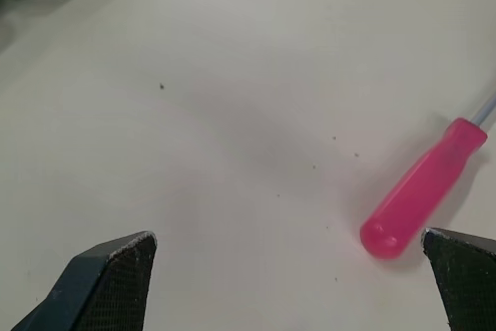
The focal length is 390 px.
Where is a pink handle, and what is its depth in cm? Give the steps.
Position in the image: (401, 215)
Edges: (405, 174), (439, 202)
Apparent size = √((439 - 405)² + (202 - 174)²) = 44 px
Real size ≈ 1.9 cm
Depth = focal length × real size / apparent size = 390 × 1.9 / 44 = 16.8 cm
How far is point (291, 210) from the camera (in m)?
0.177
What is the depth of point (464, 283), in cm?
8.3
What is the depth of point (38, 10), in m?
0.217
